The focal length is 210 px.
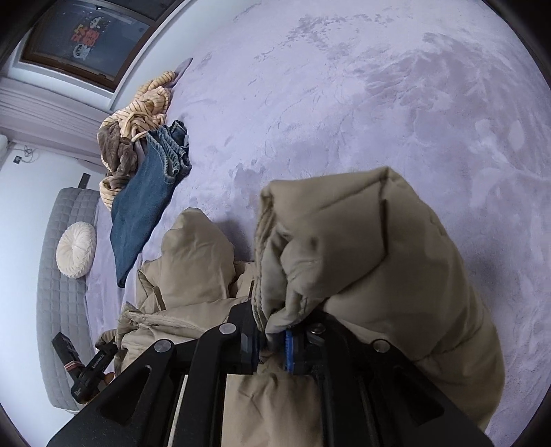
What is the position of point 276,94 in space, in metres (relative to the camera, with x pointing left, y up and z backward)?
(-0.008, 0.196, -0.249)

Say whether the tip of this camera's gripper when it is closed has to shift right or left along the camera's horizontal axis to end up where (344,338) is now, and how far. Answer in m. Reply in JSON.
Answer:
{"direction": "right", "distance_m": 0.027}

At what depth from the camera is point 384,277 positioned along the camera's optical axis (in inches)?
2.97

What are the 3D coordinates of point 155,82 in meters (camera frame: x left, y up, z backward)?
(0.536, 0.711, -0.690)

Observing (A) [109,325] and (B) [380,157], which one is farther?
(A) [109,325]

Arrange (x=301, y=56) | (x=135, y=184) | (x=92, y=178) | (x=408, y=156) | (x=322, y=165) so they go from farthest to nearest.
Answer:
(x=92, y=178)
(x=135, y=184)
(x=301, y=56)
(x=322, y=165)
(x=408, y=156)

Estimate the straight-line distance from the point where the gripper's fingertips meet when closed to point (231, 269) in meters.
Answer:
0.073

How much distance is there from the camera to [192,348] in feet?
0.229

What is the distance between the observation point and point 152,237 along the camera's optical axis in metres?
0.416

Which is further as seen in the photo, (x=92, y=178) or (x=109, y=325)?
(x=92, y=178)

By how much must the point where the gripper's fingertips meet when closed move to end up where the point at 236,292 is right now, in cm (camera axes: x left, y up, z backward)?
(3.3, -1.7, -6.2)

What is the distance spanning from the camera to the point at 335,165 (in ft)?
0.518

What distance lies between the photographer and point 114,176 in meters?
0.497

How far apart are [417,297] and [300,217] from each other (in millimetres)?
62

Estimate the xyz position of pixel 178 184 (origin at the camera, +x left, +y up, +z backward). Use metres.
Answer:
(0.177, 0.096, -0.374)

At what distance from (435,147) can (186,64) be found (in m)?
1.142

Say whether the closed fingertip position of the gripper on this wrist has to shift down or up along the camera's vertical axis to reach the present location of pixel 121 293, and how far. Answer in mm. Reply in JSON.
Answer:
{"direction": "down", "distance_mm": 141}

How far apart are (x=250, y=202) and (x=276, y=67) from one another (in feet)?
0.859

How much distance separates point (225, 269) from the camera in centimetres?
18.9

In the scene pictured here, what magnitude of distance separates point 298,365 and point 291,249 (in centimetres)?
4.3

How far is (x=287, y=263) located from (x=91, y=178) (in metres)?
2.260

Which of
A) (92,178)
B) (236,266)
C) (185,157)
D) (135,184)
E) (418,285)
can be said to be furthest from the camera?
(92,178)

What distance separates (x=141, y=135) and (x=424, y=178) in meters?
0.727

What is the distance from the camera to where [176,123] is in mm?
432

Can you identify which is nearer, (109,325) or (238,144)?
(238,144)

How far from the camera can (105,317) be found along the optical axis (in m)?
0.601

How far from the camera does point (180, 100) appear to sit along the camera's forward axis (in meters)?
0.571
